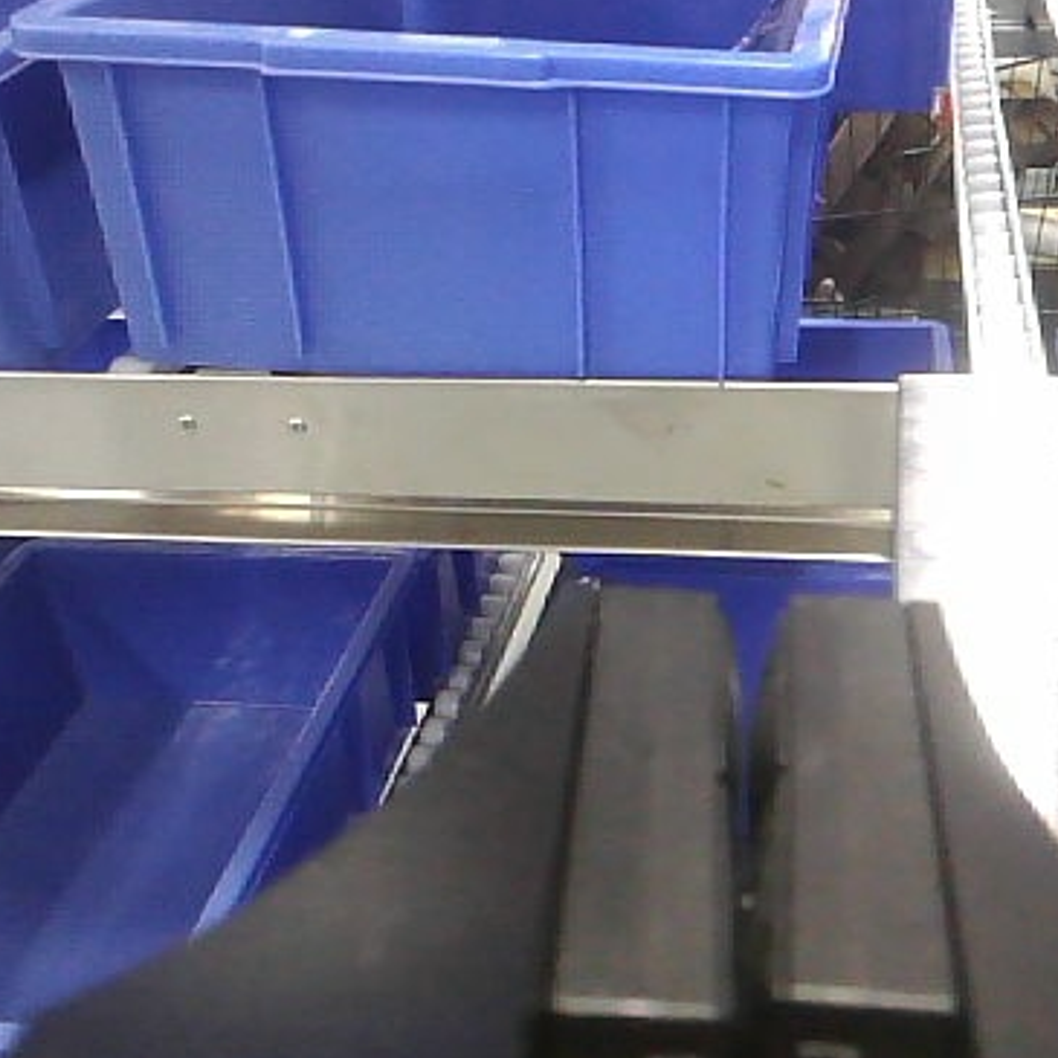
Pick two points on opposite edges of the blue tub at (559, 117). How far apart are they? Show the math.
Physical size ~ 31.5 cm
Edges: (74, 102), (827, 126)
Size in the image = sqrt((827 - 74)**2 + (126 - 102)**2) = 753 px
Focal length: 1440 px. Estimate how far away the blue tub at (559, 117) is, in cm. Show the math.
Distance = focal length * physical size / size in the image = 1440 * 31.5 / 753 = 60.2 cm
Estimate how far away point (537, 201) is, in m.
0.612
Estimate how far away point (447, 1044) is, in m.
0.064
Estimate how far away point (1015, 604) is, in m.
0.438
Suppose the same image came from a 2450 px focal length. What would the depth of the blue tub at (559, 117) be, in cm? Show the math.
Distance = focal length * physical size / size in the image = 2450 * 31.5 / 753 = 102.5 cm
